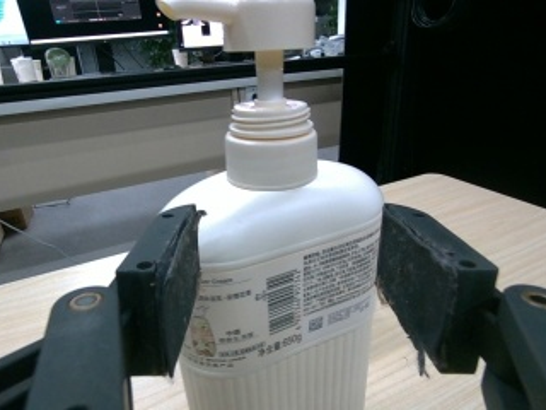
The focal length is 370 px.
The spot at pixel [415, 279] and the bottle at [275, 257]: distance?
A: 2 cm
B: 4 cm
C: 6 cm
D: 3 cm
C: 6 cm
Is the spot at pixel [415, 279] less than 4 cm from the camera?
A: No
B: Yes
A: No
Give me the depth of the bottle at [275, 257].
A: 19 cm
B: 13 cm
B: 13 cm
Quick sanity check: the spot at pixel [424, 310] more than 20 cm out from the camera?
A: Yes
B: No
B: No
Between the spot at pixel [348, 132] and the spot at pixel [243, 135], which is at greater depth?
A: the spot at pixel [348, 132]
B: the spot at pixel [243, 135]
A: the spot at pixel [348, 132]
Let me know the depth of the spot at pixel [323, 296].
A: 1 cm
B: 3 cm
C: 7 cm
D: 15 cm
D: 15 cm
